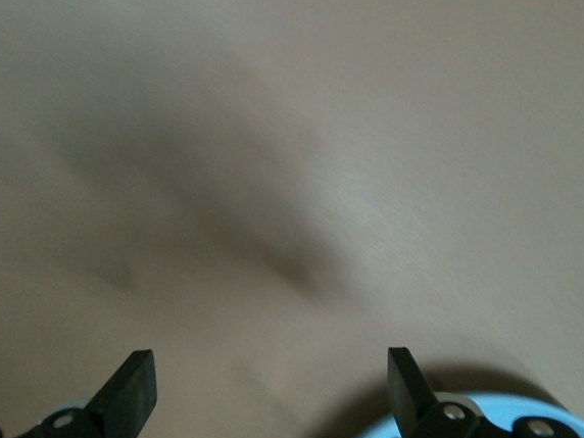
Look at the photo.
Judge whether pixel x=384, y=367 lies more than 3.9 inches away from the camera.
Yes
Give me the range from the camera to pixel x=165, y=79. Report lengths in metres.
About 0.199 metres
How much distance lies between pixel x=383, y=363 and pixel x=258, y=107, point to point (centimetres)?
About 15.5 centimetres
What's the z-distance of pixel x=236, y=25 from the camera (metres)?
About 0.196 metres
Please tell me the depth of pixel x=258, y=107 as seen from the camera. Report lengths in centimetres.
About 20.2 centimetres
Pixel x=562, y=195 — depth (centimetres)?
About 21.3 centimetres
